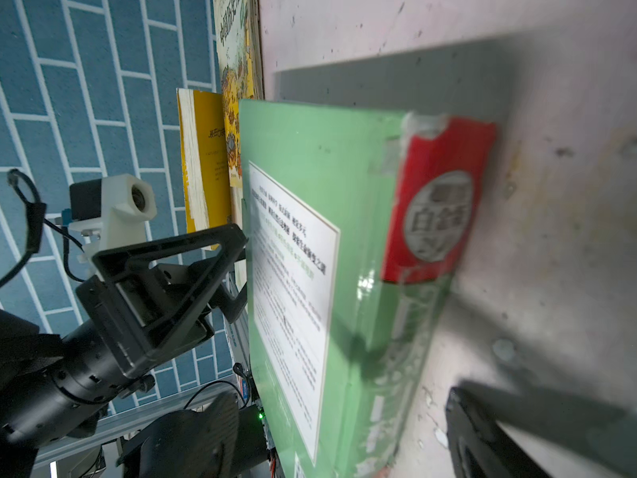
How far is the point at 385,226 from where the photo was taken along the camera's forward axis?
6.5cm

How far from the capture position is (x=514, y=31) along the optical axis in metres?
0.07

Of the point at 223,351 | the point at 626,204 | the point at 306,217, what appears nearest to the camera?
the point at 626,204

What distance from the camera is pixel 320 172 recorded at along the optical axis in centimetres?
9.2

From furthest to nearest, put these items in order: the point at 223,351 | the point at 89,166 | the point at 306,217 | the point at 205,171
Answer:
the point at 223,351 > the point at 89,166 > the point at 205,171 > the point at 306,217

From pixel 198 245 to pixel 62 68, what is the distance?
40.0 centimetres

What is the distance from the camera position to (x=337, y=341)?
0.09m

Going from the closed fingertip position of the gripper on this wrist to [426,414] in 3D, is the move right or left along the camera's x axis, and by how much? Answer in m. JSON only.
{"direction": "right", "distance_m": 0.038}

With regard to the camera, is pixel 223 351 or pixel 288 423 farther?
pixel 223 351

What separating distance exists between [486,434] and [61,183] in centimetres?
56.2

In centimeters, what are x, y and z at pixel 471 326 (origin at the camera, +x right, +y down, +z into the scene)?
(4.9, 2.6, 8.2)

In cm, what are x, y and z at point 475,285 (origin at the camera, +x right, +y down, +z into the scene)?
(4.9, 1.3, 7.9)

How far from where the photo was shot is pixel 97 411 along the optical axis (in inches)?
6.71

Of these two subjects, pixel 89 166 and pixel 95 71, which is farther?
pixel 89 166

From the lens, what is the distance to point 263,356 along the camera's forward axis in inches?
7.13

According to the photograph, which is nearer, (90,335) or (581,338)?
(581,338)

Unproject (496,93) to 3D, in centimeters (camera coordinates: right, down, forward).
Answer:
(4.7, -3.6, 6.9)

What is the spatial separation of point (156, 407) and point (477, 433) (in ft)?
2.45

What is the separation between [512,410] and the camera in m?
0.07

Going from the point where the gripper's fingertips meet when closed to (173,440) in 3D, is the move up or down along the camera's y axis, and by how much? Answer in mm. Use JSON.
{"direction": "down", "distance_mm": 138}

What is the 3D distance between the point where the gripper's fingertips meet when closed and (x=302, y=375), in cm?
3.2

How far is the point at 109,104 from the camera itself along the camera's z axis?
41.5cm

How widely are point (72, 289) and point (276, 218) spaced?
1.736 ft

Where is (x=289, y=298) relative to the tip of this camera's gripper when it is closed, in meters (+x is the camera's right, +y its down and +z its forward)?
(-0.019, -0.028, 0.036)

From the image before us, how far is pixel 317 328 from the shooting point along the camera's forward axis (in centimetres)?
10.4

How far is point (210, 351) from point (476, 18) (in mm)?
703

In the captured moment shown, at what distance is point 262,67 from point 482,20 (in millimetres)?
205
